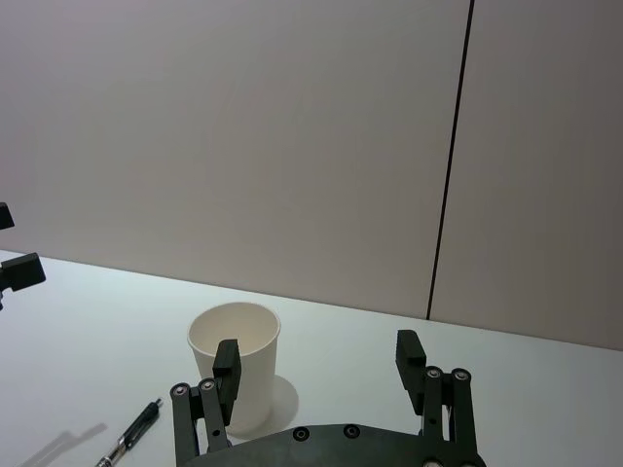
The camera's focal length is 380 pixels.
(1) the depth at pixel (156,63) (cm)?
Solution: About 51.6 cm
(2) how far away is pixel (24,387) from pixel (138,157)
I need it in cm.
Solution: About 34.0 cm
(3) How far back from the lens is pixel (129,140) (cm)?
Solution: About 57.9 cm
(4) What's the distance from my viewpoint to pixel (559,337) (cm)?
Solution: About 49.1 cm
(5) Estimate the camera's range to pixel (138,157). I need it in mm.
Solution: About 589 mm
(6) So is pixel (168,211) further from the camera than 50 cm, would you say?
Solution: Yep
